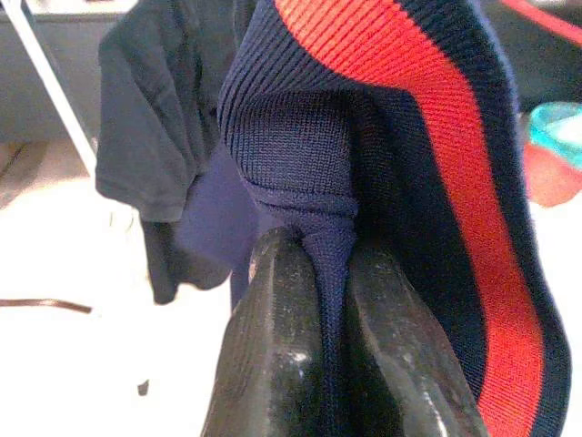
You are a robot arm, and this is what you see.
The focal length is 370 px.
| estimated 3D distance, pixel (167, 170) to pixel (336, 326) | 0.43 meters. |
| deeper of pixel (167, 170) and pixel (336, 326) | Pixel (167, 170). |
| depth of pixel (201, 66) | 0.46 meters. |
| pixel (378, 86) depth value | 0.06 meters. |
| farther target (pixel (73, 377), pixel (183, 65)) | Pixel (73, 377). |
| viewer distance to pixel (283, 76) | 0.06 meters. |
